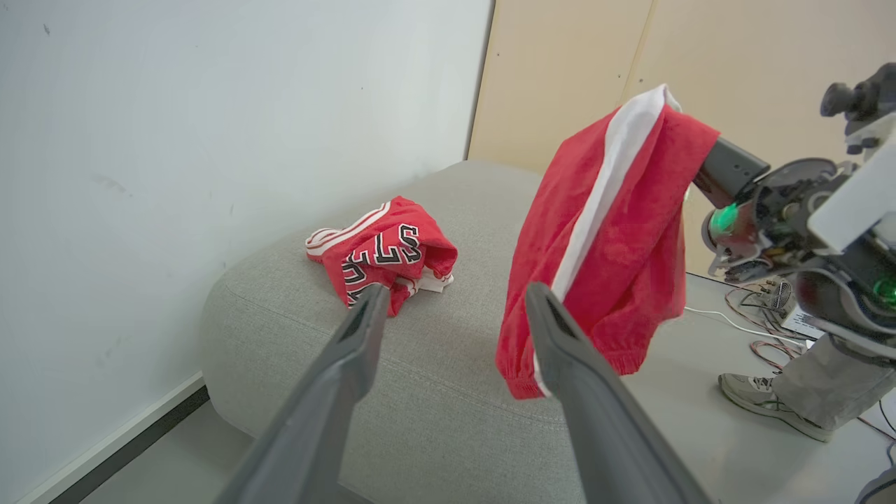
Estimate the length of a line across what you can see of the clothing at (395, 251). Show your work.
Actual size: about 14.8 cm
Edge pixels: (332, 285), (439, 229)
Size in the image = sqrt((439 - 332)^2 + (285 - 229)^2) = 121 px
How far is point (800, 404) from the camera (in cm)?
75.2
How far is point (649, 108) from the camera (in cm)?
18.9
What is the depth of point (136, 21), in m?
0.369
